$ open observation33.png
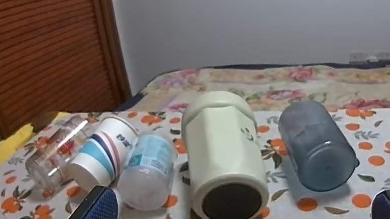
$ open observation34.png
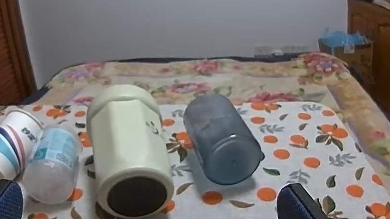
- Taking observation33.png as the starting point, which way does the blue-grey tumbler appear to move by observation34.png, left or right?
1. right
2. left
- 2.
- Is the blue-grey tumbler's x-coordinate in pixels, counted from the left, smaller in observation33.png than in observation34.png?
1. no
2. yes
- 1.
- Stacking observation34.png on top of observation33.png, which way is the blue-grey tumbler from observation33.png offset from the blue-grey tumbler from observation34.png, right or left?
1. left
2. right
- 2.
